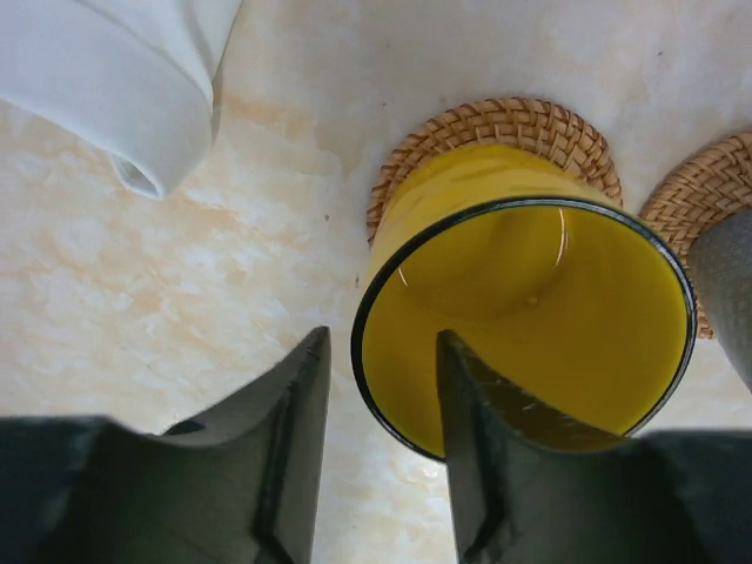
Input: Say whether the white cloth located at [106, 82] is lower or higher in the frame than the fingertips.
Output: Higher
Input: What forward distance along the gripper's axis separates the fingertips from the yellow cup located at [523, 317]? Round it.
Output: Around 3 cm
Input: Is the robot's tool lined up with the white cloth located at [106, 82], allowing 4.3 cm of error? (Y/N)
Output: N
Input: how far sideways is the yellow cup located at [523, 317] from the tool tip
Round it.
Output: 6 cm to the right
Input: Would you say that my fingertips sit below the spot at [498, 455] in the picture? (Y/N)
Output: N
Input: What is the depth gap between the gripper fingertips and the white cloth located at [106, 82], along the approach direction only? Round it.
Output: Around 6 cm
